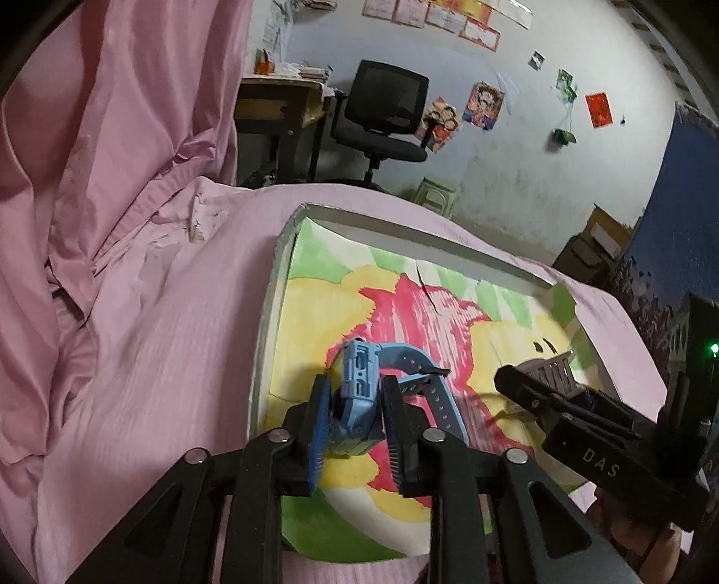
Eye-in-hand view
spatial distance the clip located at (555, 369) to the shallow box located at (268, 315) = 181mm
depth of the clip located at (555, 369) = 143mm
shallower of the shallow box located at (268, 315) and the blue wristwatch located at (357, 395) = The blue wristwatch
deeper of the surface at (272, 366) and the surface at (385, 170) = The surface at (385, 170)
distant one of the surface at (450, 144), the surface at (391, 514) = The surface at (450, 144)
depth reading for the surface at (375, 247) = 264mm
